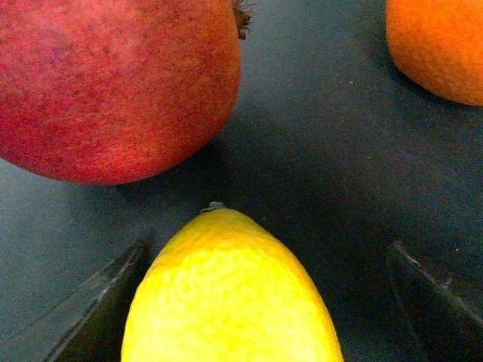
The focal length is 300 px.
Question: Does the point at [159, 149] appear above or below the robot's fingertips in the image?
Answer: Above.

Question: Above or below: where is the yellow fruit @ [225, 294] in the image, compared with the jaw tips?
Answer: Below.

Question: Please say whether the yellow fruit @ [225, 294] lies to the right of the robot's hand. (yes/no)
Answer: No.

